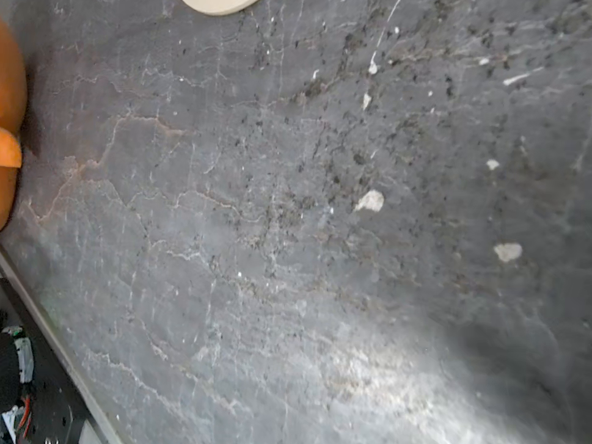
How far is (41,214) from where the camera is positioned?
1.179 ft

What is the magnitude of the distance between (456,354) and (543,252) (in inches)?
1.66

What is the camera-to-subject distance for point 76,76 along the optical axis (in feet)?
1.09

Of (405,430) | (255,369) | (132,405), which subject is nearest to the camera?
(405,430)

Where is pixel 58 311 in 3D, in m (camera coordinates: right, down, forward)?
(-0.193, 0.069, 0.328)

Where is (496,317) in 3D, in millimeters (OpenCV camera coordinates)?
(66, 29, 135)

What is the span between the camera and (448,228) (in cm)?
14.6

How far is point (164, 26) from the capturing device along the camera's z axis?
0.26 m

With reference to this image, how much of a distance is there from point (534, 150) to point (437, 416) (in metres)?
0.09

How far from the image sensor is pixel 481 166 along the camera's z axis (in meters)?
0.14

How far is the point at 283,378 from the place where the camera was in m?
0.19

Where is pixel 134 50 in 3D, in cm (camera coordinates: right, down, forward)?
(-11.0, -10.8, 28.0)

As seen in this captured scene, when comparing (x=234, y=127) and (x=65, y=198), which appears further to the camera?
(x=65, y=198)

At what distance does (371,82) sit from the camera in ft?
0.55

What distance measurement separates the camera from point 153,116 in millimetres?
260

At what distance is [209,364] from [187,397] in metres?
0.03

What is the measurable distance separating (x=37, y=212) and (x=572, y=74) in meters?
0.40

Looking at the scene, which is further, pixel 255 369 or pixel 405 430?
pixel 255 369

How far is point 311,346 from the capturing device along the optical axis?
0.18 m

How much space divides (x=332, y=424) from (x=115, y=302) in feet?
0.58

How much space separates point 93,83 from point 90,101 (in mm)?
13

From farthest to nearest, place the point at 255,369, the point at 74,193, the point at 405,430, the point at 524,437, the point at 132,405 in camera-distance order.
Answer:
the point at 74,193 > the point at 132,405 > the point at 255,369 > the point at 405,430 > the point at 524,437

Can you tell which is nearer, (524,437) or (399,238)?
(524,437)
